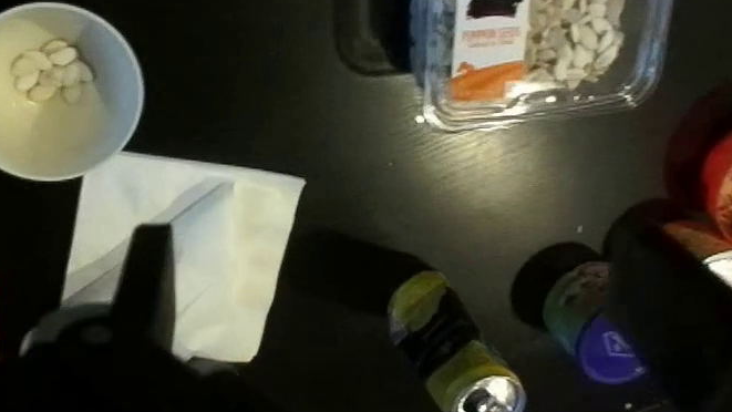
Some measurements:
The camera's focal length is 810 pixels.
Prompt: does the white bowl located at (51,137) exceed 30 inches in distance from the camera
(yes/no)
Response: No.

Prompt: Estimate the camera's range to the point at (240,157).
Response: 23.8 inches.

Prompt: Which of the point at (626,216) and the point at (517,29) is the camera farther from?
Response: The point at (626,216).

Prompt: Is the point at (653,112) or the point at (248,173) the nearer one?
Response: The point at (248,173).

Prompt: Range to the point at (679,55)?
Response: 27.3 inches.

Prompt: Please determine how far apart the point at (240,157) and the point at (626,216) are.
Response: 13.8 inches.

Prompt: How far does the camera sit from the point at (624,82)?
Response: 25.0 inches.

